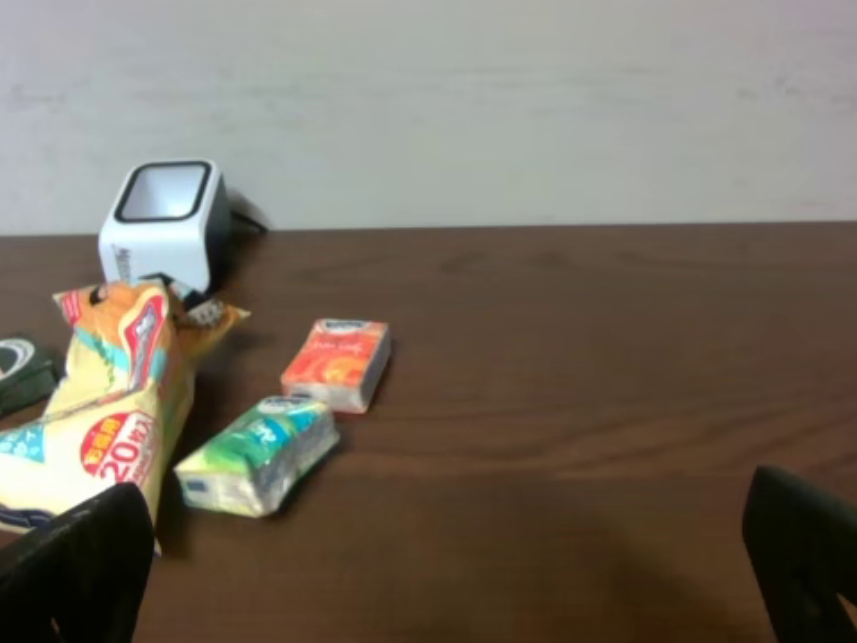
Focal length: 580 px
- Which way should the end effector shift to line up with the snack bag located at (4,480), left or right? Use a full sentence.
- In this image, the snack bag located at (4,480) sits on the gripper's left.
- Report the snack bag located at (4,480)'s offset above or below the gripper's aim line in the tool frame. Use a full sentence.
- The up/down move of the end effector in its own frame that lines it up with the snack bag located at (4,480) is 103 millimetres down.
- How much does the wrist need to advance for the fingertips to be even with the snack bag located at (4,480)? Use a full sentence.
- Ignoring sideways offset, the snack bag located at (4,480) is ahead of the fingertips along the gripper's pointing direction by 131 millimetres.
